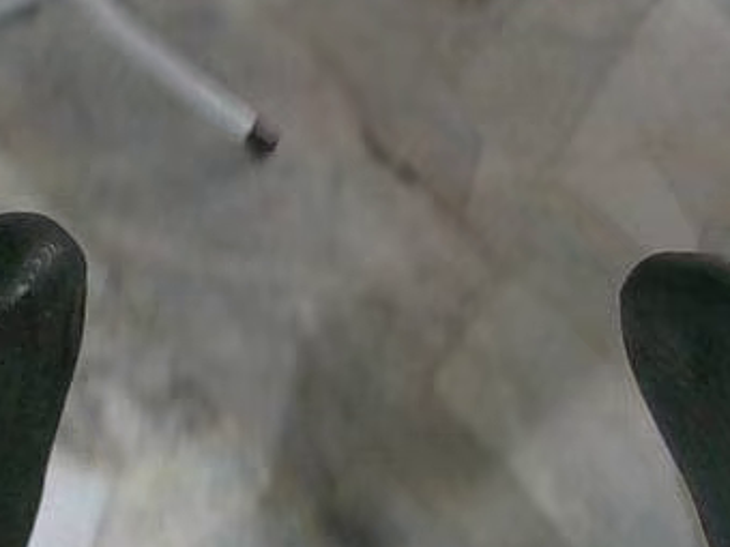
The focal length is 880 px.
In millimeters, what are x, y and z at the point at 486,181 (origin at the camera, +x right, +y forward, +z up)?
(124, 904, 94)

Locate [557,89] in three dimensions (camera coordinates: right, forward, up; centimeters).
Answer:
(21.0, 96.9, 20.2)

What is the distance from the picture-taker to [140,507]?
0.72 m

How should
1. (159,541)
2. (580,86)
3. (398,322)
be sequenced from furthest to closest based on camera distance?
(580,86) → (398,322) → (159,541)

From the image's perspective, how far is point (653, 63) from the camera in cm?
101.4

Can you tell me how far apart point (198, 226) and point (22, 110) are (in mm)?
219

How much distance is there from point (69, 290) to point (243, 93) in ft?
2.71

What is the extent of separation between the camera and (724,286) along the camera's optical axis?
0.09m

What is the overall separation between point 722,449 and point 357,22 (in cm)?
92.3

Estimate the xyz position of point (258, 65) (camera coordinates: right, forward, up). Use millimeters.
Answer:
(-112, 915, 220)

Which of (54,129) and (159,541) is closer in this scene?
(159,541)

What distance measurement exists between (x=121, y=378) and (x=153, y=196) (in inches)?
7.24

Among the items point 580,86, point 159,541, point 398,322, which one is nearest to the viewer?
point 159,541

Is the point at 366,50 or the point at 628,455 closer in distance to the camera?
the point at 628,455

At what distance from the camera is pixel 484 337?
0.84 metres

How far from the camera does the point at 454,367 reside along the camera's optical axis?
32.23 inches

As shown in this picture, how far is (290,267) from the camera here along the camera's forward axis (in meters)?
0.83

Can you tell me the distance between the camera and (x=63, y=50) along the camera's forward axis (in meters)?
0.89

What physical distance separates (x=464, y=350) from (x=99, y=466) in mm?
340

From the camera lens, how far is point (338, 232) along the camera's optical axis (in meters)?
0.85

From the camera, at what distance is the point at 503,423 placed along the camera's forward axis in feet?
2.64

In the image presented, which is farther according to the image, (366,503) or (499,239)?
(499,239)
